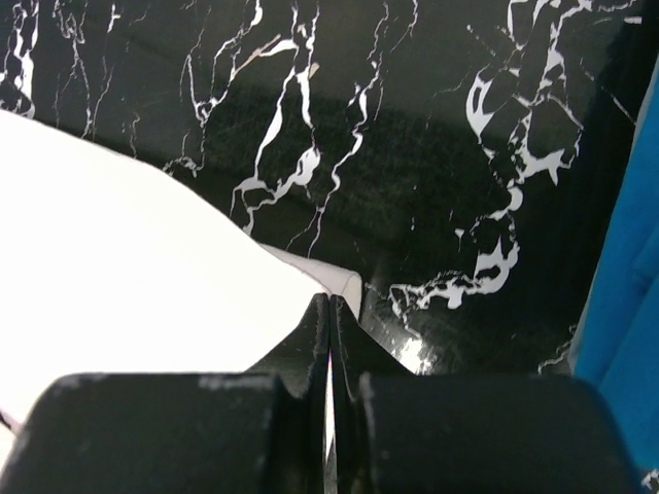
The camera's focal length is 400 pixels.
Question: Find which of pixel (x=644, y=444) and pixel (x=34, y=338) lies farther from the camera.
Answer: Pixel (x=34, y=338)

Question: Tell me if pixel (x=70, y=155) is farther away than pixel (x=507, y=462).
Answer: Yes

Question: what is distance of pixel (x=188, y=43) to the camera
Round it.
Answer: 9 inches

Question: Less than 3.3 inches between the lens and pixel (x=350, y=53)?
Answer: No

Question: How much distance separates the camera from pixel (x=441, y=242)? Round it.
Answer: 8 inches

